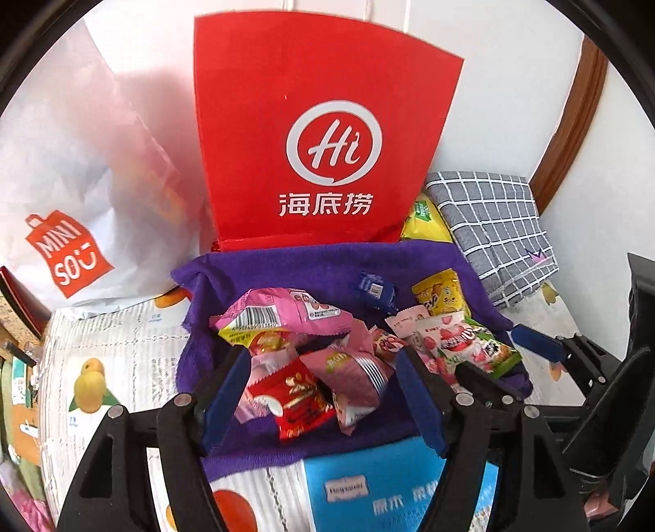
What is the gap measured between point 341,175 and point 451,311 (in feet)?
0.585

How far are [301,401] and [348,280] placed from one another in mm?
165

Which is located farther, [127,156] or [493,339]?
[493,339]

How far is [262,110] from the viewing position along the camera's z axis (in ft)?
0.499

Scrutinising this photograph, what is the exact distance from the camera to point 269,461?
0.467 ft

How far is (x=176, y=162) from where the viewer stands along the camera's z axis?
0.246m

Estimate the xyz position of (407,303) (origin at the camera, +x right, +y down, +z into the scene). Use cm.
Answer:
(10.1, 2.3, 28.5)

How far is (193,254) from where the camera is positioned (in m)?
0.252

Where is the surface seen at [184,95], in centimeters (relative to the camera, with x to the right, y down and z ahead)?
(-15.0, -20.6, 18.6)

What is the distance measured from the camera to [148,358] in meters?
0.203

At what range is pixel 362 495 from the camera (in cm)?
11.5

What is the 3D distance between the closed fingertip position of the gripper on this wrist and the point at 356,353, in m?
0.054

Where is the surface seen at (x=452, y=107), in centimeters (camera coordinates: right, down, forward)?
(19.8, -26.7, 27.3)

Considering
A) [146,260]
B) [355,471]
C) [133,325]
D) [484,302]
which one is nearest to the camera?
[355,471]

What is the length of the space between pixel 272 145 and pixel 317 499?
25.6 cm

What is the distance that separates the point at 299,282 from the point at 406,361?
0.645ft

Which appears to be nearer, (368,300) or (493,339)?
(493,339)

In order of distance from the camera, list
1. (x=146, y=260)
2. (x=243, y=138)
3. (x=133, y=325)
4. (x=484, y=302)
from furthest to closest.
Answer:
(x=484, y=302), (x=133, y=325), (x=146, y=260), (x=243, y=138)

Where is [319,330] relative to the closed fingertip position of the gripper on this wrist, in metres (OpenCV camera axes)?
(-0.002, 0.000, 0.057)

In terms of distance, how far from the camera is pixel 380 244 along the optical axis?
299mm

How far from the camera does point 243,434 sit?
0.173 m

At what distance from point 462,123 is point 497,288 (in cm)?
26.5

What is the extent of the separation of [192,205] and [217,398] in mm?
229

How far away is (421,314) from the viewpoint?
26.1 cm

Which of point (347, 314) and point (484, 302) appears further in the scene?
point (484, 302)

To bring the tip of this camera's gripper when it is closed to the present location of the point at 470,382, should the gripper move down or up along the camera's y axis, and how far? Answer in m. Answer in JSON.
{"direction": "down", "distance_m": 0.028}

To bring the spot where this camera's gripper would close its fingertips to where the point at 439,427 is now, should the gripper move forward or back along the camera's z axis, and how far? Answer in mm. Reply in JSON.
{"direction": "back", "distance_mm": 66}
